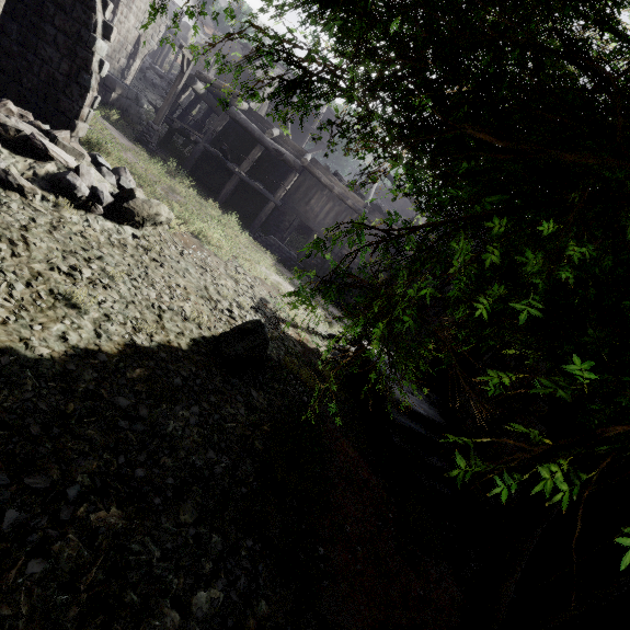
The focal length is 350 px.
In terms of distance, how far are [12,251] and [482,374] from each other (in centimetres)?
1140

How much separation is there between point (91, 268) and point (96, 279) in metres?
0.35

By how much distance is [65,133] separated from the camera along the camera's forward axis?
8.04 meters

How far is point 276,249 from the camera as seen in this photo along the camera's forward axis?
18882mm

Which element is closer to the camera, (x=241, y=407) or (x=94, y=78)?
(x=241, y=407)

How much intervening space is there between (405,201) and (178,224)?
3455 centimetres

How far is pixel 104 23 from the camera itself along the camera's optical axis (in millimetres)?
8602

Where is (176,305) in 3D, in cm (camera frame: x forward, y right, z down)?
(737, -295, -22)

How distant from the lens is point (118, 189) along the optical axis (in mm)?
9156

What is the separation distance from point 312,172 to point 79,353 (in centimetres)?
1903

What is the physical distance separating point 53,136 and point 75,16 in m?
3.34

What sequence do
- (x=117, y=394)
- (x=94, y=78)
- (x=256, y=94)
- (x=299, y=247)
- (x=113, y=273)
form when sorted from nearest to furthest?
(x=256, y=94), (x=117, y=394), (x=113, y=273), (x=94, y=78), (x=299, y=247)

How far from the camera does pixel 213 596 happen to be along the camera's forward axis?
357cm

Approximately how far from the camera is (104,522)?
11.2ft

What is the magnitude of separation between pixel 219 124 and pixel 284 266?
8037 millimetres

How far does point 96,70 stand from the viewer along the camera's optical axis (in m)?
8.85

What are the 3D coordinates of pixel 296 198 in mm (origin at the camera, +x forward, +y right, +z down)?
(21555, -1210, -7201)

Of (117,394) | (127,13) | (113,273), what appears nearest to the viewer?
(117,394)

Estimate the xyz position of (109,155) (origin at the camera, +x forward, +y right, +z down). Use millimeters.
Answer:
(10995, -6593, -5113)

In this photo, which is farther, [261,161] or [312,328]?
[261,161]

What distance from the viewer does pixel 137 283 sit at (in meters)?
6.96

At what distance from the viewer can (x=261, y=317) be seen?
33.6ft

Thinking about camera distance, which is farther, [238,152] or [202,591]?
[238,152]
